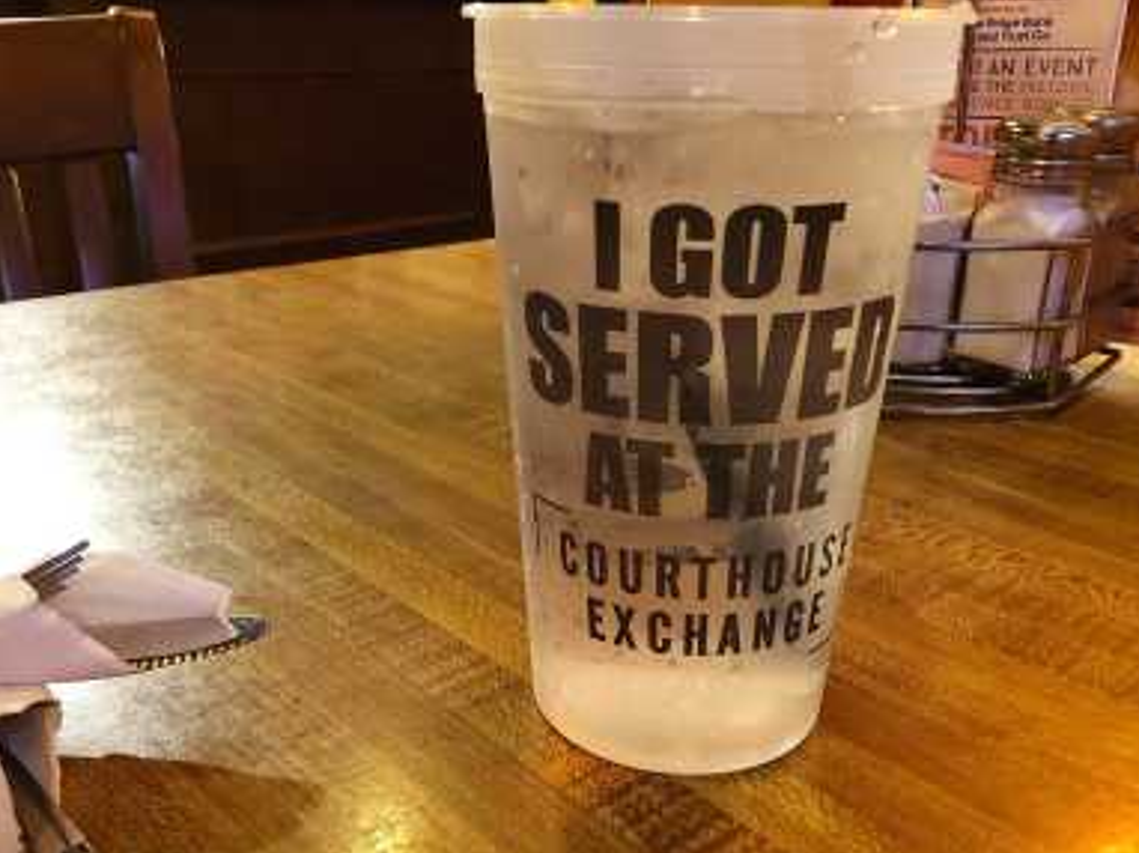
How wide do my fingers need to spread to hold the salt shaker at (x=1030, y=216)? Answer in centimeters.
4.1 centimeters, roughly.
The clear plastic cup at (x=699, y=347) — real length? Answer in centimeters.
close to 15.4 centimeters
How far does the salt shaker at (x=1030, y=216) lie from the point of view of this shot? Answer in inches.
Depth: 22.0 inches.
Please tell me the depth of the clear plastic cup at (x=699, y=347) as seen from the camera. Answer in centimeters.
About 32.7 centimeters.
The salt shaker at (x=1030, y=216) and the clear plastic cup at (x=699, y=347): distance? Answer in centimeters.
About 27.5 centimeters.
